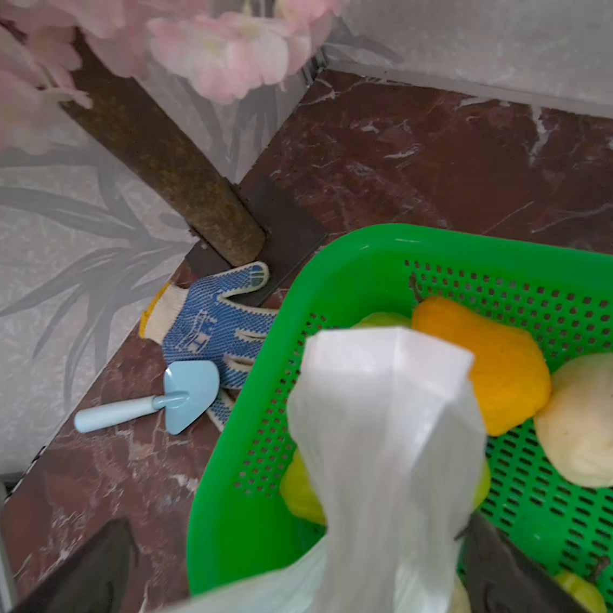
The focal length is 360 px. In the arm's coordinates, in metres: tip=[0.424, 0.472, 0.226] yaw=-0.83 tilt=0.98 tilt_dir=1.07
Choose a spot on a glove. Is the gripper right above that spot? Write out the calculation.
Glove: pixel (210, 327)
Where the gripper would land: (421, 522)
Gap right in the image ~ -0.205 m
Gap up in the image ~ 0.183 m
Image right, in the arm's axes = (cos(yaw), sin(yaw)) = (cos(-0.83), sin(-0.83)) = (0.675, -0.738)
Image up, in the arm's axes = (-sin(yaw), cos(yaw)) = (0.738, 0.675)
Move = gap right * image right + gap up * image up = -0.205 * (0.675, -0.738) + 0.183 * (0.738, 0.675) = (-0.003, 0.275) m
Goal = tip + move = (0.424, 0.472) + (-0.003, 0.275) = (0.421, 0.747) m
Length of the move = sqrt((-0.003)**2 + 0.275**2) = 0.275 m
Lined up (within 0.02 m)? 0.275 >= 0.02, so no
